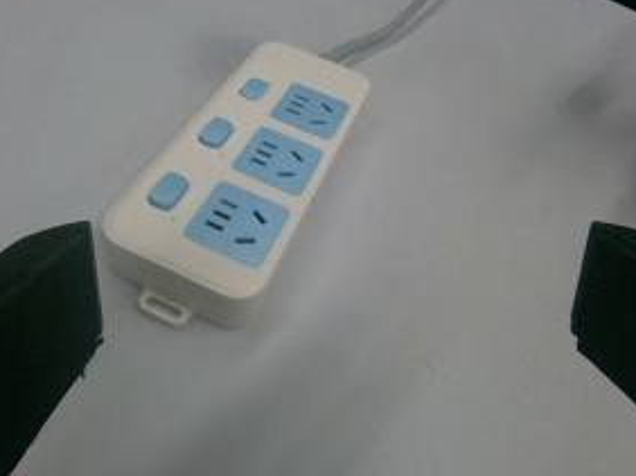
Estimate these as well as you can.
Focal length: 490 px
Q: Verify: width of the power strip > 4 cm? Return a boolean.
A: true
